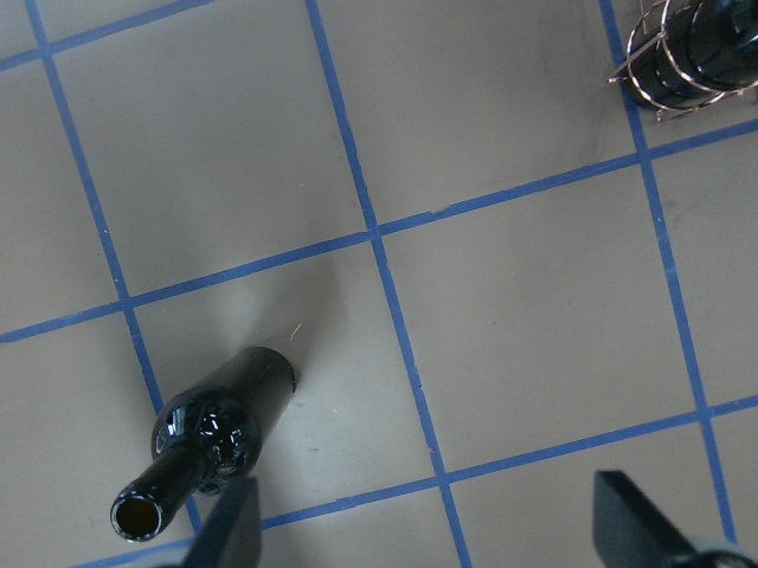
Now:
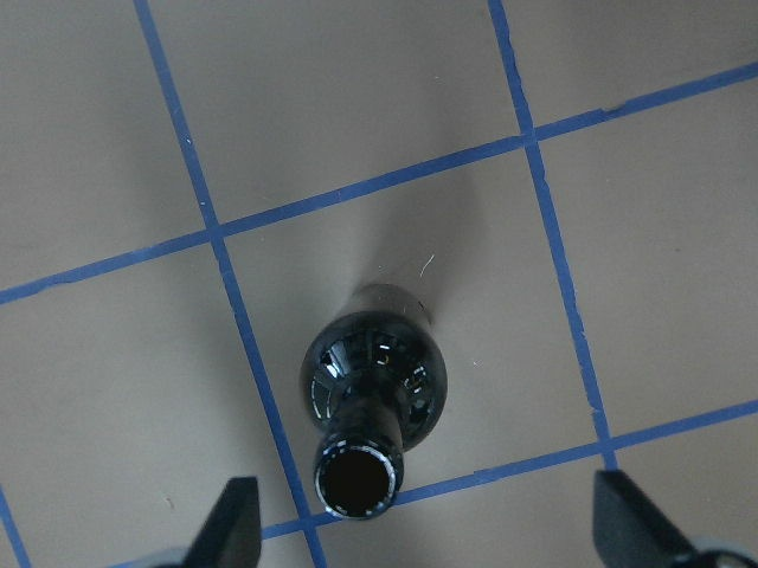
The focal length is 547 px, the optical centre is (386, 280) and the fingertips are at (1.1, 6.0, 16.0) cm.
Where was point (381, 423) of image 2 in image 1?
[173, 476]
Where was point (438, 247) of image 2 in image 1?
[305, 318]
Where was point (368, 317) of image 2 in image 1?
[208, 391]
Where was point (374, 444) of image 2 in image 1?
[149, 495]
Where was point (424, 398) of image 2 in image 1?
[240, 449]
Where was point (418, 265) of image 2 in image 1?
[288, 332]
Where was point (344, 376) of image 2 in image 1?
[177, 435]
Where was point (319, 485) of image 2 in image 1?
[115, 518]
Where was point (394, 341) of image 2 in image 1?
[222, 411]
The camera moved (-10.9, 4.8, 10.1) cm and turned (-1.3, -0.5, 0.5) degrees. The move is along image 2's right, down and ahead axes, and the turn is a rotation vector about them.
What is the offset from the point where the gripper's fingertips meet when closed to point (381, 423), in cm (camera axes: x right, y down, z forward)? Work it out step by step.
Match in image 1: (173, 476)
Lens distortion: small
Corrected for the turn = (173, 476) rotated by (1.3, 0.5, -0.5) degrees = (182, 463)
Parallax in x = 182 - 381 = -199 px
Pixels from centre = 182 - 386 = -204 px
Depth = (focal length · move right - pixels from centre · move ahead) / parallax = (547 · (-10.9) - (-204) · 10.1) / (-199) = (-5962.3 - (-2060.4)) / (-199) = -3901.9 / (-199) = 19.6 cm
Right of the camera = (x - centre x) · depth / focal length = (381 - 386) · 19.6 / 547 = -0.2 cm
Down from the camera = (y - centre y) · depth / focal length = (423 - 280) · 19.6 / 547 = 5.1 cm
From the fingertips = (right, down, depth) - fingertips = (-0.2, 5.1, 19.6) - (1.1, 6.0, 16.0) = (-1.3, -0.9, 3.6) cm
If I closed now, would that point be between the fingertips? no
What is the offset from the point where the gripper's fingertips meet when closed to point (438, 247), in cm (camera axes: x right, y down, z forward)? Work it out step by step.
Match in image 1: (305, 318)
Lens distortion: small
Corrected for the turn = (305, 318) rotated by (1.3, 0.5, -0.5) degrees = (310, 306)
Parallax in x = 310 - 438 = -128 px
Pixels from centre = 310 - 386 = -76 px
Depth = (focal length · move right - pixels from centre · move ahead) / parallax = (547 · (-10.9) - (-76) · 10.1) / (-128) = (-5962.3 - (-767.6)) / (-128) = -5194.7 / (-128) = 40.6 cm
Right of the camera = (x - centre x) · depth / focal length = (438 - 386) · 40.6 / 547 = 3.9 cm
Down from the camera = (y - centre y) · depth / focal length = (247 - 280) · 40.6 / 547 = -2.4 cm
From the fingertips = (right, down, depth) - fingertips = (3.9, -2.4, 40.6) - (1.1, 6.0, 16.0) = (2.8, -8.4, 24.6) cm
If I closed now, would that point be between the fingertips? no
